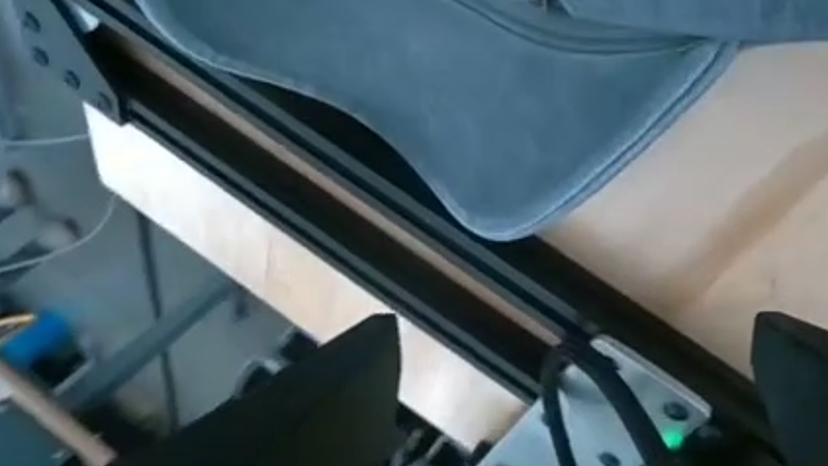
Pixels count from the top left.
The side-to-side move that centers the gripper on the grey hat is 1.0 cm left.
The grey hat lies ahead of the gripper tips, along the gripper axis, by 8.7 cm.
